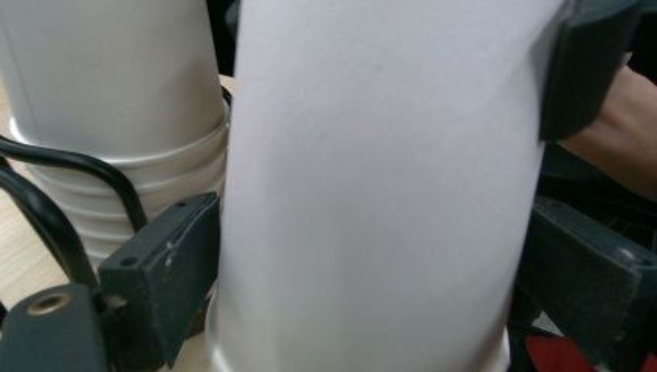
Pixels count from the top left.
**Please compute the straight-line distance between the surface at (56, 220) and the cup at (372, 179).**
10.7 centimetres

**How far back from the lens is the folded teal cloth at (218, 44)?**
no folded teal cloth visible

